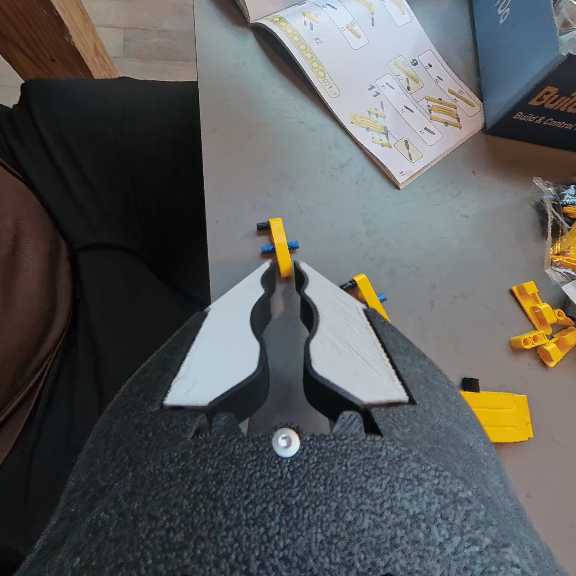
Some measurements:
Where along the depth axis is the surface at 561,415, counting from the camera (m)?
0.158
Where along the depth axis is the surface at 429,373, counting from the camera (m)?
0.072
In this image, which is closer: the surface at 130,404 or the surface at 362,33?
surface at 130,404
